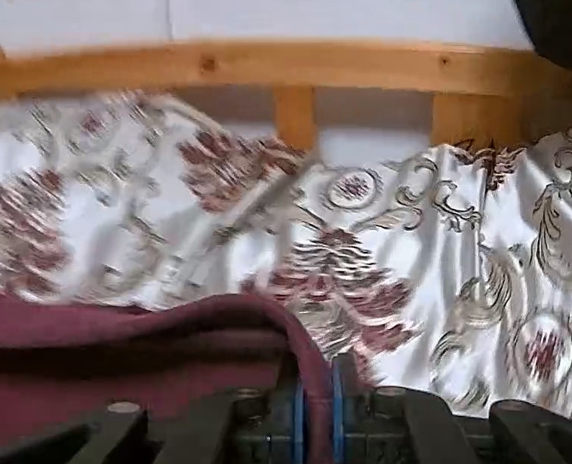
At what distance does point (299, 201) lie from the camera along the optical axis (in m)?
0.59

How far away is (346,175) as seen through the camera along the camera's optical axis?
615 millimetres

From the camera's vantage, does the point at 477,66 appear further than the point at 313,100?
No

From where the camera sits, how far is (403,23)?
25.01 inches

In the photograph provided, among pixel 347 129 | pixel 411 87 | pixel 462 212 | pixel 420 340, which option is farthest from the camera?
pixel 347 129

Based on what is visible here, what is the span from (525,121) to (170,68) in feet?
1.43

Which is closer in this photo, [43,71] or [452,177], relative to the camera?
[452,177]

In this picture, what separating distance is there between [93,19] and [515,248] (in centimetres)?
64.9

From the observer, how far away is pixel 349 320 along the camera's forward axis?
443 mm

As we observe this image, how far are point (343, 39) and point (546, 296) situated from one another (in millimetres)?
369

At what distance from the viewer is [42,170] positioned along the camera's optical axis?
0.61 m

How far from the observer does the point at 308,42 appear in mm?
618

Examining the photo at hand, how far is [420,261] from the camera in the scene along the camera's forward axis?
0.47 metres

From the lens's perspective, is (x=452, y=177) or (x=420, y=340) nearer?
(x=420, y=340)

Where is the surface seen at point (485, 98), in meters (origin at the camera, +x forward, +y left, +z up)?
(0.587, -0.222, 0.150)

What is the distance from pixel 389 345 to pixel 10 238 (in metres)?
0.41

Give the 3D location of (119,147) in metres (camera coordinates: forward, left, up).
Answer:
(0.650, 0.201, 0.101)

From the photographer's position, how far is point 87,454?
72mm

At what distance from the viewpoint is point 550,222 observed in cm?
43.8

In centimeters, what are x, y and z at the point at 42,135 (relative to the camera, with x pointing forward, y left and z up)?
(63.2, 29.8, 11.7)

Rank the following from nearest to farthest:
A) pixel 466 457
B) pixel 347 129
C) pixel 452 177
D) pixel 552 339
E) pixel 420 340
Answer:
pixel 466 457
pixel 552 339
pixel 420 340
pixel 452 177
pixel 347 129

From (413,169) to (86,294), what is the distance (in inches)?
14.20

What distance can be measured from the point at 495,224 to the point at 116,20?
584mm
